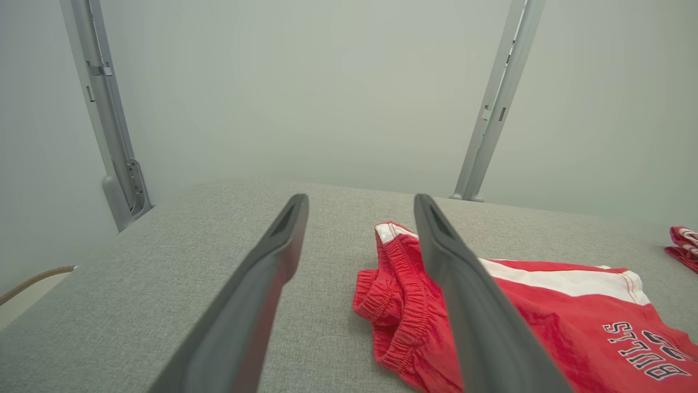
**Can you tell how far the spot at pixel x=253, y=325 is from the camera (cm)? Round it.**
6 cm

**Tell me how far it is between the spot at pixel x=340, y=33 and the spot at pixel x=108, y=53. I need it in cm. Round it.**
60 cm

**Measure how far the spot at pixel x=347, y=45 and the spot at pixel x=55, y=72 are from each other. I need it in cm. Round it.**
62 cm

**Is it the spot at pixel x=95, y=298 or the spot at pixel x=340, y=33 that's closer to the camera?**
The spot at pixel x=95, y=298

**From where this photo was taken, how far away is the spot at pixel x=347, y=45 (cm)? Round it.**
63 cm

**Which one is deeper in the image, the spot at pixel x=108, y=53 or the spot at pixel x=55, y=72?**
The spot at pixel x=108, y=53

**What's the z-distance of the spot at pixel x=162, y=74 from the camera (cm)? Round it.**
68 cm

